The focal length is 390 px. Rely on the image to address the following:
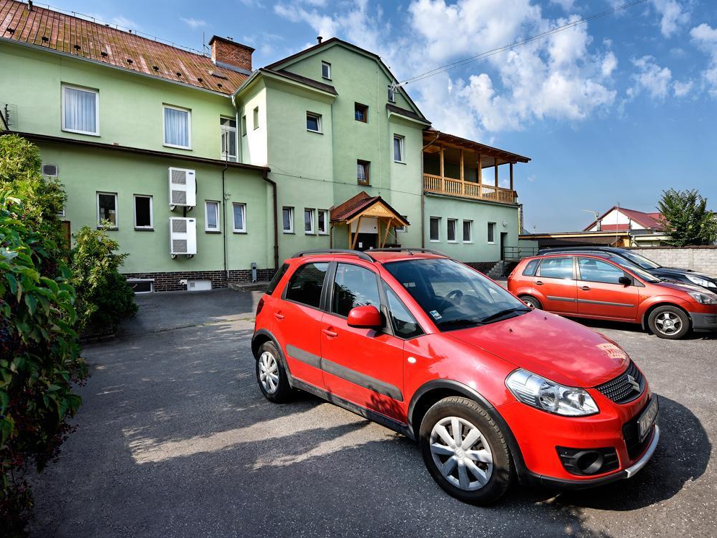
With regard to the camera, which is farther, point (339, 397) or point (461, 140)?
point (461, 140)

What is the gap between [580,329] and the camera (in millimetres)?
3443

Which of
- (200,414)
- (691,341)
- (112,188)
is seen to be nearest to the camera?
(200,414)

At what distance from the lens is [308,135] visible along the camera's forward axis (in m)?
18.7

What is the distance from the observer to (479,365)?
2.70 metres

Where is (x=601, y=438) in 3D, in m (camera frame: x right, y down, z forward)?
(1.49, 1.04, 2.42)

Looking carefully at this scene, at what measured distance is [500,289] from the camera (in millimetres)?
4253

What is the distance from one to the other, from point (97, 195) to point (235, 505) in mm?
14605

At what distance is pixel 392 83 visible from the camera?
2277 cm

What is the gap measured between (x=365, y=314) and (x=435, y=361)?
0.67 meters

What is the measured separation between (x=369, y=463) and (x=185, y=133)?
18.4 meters

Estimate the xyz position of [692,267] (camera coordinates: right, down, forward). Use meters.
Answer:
(16.82, -0.07, 19.79)

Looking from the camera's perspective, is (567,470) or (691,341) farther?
(691,341)

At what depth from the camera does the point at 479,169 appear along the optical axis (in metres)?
26.7

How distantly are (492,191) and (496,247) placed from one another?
4015 millimetres

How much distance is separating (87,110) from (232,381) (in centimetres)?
1557

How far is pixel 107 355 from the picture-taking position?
23.2 feet

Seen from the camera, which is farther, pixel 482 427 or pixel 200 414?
pixel 200 414

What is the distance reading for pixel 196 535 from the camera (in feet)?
8.14

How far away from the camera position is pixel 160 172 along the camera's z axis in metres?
15.2

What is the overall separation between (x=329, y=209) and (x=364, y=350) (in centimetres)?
1640

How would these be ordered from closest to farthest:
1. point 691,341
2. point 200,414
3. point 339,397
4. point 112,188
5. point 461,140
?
point 339,397, point 200,414, point 691,341, point 112,188, point 461,140

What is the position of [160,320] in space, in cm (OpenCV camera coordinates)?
(-500, 131, 1000)
